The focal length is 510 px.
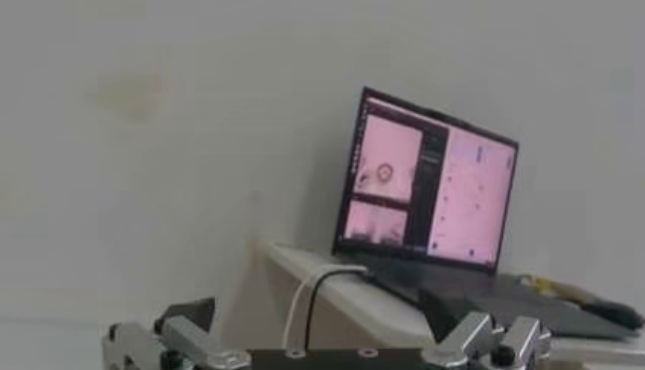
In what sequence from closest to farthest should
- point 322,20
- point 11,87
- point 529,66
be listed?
point 11,87, point 322,20, point 529,66

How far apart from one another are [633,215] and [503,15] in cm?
56.9

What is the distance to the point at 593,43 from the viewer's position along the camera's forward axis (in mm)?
1044

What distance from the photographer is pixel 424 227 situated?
82.2cm

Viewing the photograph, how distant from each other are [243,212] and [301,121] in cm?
16.7

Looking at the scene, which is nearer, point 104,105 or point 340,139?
point 104,105

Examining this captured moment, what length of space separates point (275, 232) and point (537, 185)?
55.5 cm

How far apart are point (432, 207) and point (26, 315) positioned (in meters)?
0.609

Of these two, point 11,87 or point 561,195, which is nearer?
point 11,87

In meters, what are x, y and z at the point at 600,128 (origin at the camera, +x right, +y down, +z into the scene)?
(0.579, -0.118, 1.080)

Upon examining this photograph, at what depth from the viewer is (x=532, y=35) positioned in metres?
0.971

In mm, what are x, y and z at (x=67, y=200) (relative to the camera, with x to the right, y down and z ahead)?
(-336, 20, 649)

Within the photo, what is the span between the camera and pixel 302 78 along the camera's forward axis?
0.777 metres

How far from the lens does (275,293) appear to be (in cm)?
79.6

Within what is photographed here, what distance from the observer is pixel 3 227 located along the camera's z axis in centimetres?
61.8

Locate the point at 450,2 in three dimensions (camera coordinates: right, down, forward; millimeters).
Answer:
(220, -316, 882)

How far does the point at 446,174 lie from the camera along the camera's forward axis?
841 millimetres

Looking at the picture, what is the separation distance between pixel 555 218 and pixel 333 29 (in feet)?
2.006

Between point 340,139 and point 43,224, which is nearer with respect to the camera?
point 43,224

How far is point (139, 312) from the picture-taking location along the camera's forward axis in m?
0.706

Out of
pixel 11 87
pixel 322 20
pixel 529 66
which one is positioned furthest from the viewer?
pixel 529 66

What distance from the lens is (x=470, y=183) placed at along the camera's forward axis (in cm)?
87.2

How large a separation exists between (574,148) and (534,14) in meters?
0.285
